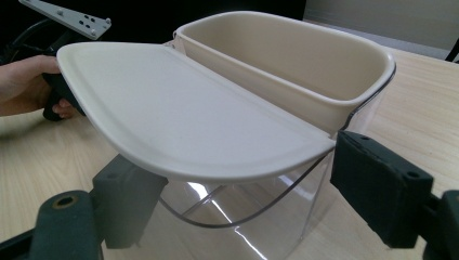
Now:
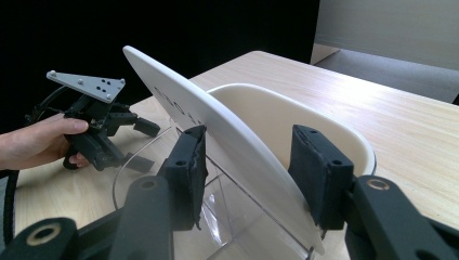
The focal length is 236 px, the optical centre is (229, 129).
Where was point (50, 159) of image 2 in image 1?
[28, 108]
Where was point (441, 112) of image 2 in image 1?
[432, 67]
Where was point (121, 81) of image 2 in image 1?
[107, 21]
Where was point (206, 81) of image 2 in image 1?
hidden
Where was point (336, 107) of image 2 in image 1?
hidden
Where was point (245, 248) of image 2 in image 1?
[243, 187]
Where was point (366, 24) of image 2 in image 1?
out of view
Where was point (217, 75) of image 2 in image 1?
hidden
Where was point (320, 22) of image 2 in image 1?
out of view
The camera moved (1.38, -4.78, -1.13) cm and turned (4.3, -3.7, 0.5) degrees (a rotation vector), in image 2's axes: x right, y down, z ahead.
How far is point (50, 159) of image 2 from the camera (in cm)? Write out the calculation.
Match in image 1: (28, 108)
Lens distortion: small
Corrected for the turn = (28, 108) rotated by (-4.3, 3.7, -0.5) degrees = (53, 128)
Parallax in y = 128 - 159 = -31 px
Pixels from centre = 128 - 129 = -1 px
Depth = (focal length * move down - pixels from centre * move ahead) / parallax = (236 * (-4.78) - (-1) * (-1.13)) / (-31) = (-1128.08 - 1.13) / (-31) = -1129.21 / (-31) = 36.4 cm
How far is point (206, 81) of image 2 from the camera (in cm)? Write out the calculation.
Match in image 1: hidden, so can't triangulate
Estimated depth ≈ 57.1 cm
